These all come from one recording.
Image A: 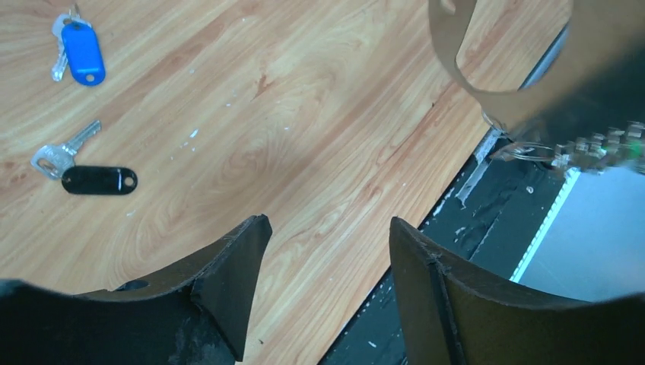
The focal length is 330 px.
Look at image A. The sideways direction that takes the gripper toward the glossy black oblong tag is left.
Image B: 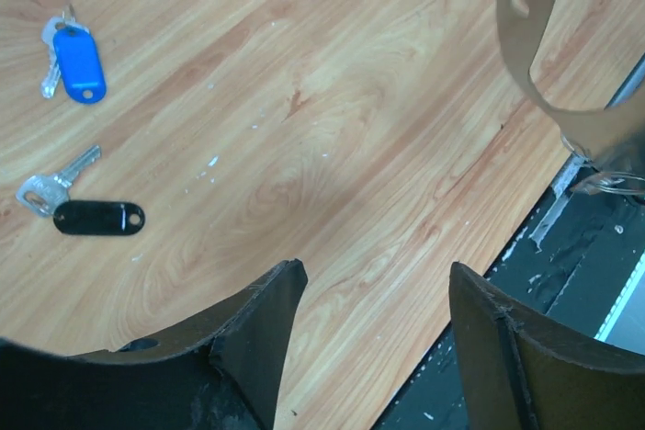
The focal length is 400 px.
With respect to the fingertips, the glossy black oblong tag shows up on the left side of the frame.
